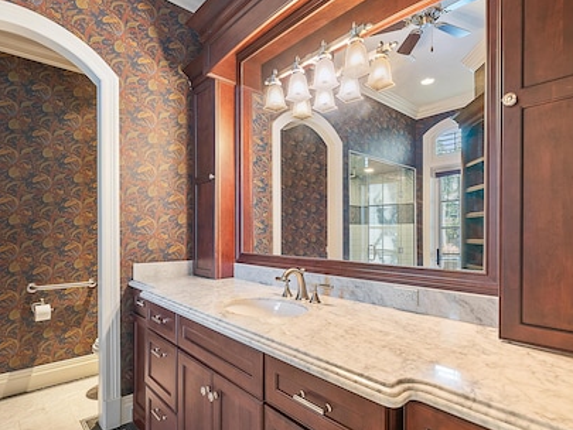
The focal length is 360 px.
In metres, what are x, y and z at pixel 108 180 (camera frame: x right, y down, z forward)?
(-1.09, -0.20, 2.20)

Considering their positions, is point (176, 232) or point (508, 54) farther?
point (176, 232)

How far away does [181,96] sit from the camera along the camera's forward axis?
2.61 m

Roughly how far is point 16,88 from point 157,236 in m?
1.65

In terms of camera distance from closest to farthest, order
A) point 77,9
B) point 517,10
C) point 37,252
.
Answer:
point 517,10, point 77,9, point 37,252

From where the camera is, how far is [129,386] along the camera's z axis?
229 cm

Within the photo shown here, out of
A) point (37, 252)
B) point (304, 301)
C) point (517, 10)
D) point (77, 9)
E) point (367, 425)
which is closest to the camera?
point (367, 425)

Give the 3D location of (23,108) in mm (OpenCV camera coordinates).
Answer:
(-2018, -807, 2802)

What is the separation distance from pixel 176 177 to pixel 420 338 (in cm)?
198

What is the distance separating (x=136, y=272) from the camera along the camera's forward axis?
2313 mm

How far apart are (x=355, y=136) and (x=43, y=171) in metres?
2.49

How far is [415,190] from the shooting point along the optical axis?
1557 millimetres

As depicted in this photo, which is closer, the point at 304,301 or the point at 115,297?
the point at 304,301

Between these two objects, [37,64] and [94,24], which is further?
[37,64]

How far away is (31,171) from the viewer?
9.23ft

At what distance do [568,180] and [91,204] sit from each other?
10.6 ft

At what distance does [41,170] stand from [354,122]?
8.15 feet

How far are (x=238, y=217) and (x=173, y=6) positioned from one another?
153cm

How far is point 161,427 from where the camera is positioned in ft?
5.66

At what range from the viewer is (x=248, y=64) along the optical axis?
2.47 meters

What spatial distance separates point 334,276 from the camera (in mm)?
1800

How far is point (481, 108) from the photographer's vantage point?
1358mm

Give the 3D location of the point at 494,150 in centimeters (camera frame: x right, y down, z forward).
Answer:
(70, -21, 125)
